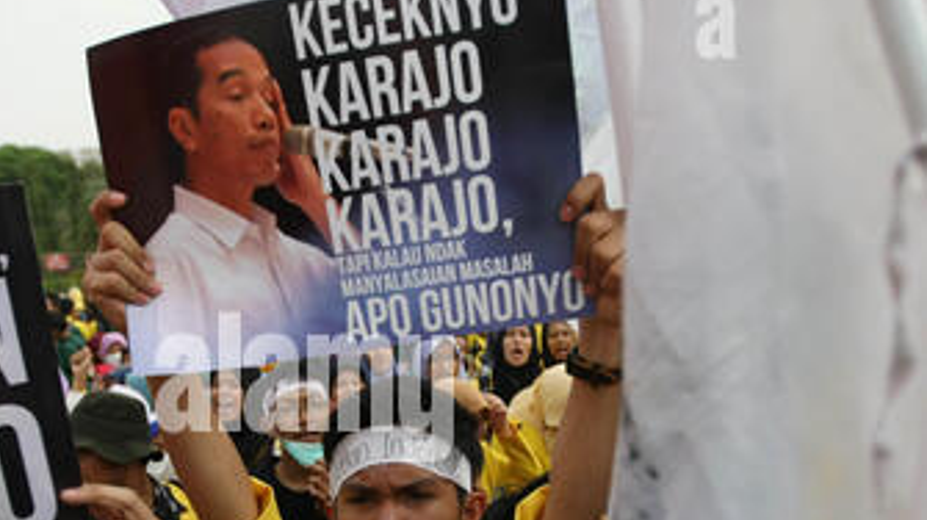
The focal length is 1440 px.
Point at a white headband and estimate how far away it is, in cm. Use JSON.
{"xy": [399, 455], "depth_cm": 185.3}
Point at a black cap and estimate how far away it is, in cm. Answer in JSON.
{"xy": [112, 427], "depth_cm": 259.8}
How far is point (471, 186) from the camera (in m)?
1.53
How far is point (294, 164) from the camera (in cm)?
155.6
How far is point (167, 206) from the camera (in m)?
1.57
